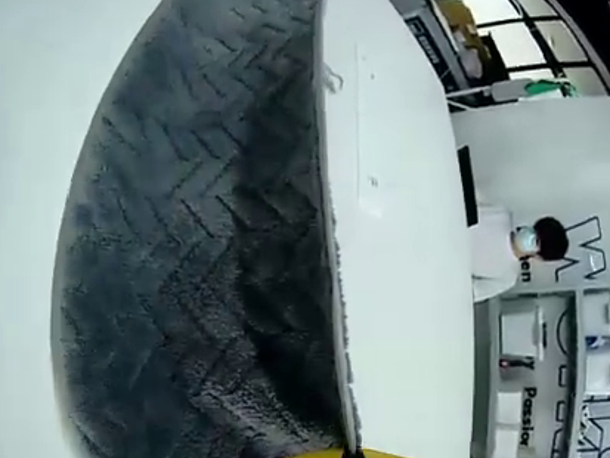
sensor-to-lettered counter at (389, 247) distance: 38.7 cm
the spot at pixel (520, 163) vs the table at (396, 217) nearer: the table at (396, 217)
depth to the spot at pixel (449, 76): 219.8 cm
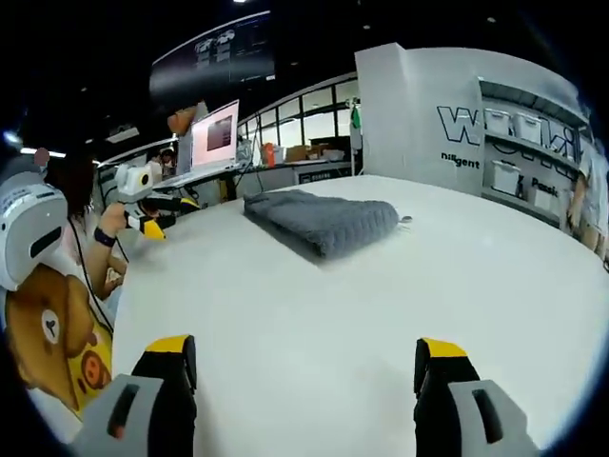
sensor-to-desk at (333, 305) distance: 20.1 cm
the laptop at (214, 138) vs the spot at pixel (186, 367) nearer: the spot at pixel (186, 367)
depth to the spot at pixel (239, 260): 30.2 cm
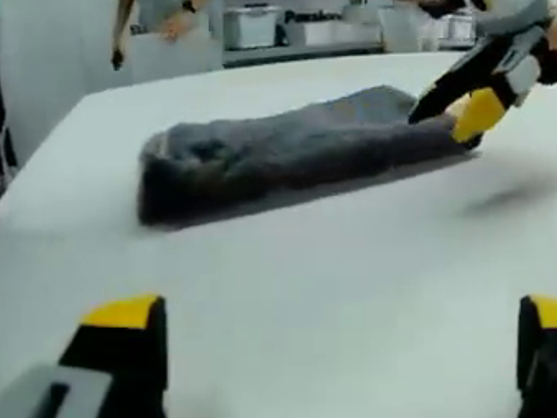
sensor-to-spot at pixel (355, 65) distance: 99.0 cm
the grey towel at (293, 152) vs the spot at pixel (459, 376) nearer: the spot at pixel (459, 376)
depth to the spot at pixel (94, 209): 32.0 cm
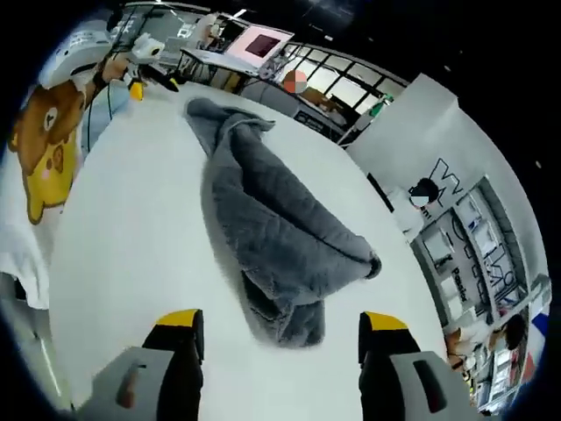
sensor-to-spot at pixel (438, 259) distance: 168.1 cm
the spot at pixel (292, 298) vs the towel at (272, 237) nearer: the spot at pixel (292, 298)
depth to the spot at pixel (372, 151): 287.2 cm
